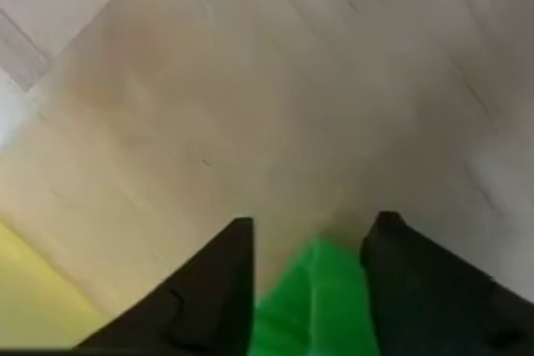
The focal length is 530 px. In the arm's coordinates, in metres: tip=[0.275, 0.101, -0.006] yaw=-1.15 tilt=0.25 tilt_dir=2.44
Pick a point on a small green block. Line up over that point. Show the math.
Small green block: pixel (315, 333)
Going straight down, the gripper lands at: (312, 218)
Offset right in the picture ≈ 0.005 m
Offset up in the picture ≈ -0.004 m
Picture right, in the arm's axes = (cos(yaw), sin(yaw)) = (cos(-1.15), sin(-1.15)) = (0.408, -0.913)
Picture up, in the arm's axes = (-sin(yaw), cos(yaw)) = (0.913, 0.408)
Move = offset right × picture right + offset up × picture up = 0.005 × (0.408, -0.913) + (-0.004) × (0.913, 0.408) = (-0.002, -0.006) m
Target = tip + move = (0.275, 0.101) + (-0.002, -0.006) = (0.273, 0.095) m
Length of the move = √((-0.002)² + (-0.006)²) = 0.006 m
Lined up to begin with (within 0.02 m)? 0.006 < 0.02, so yes
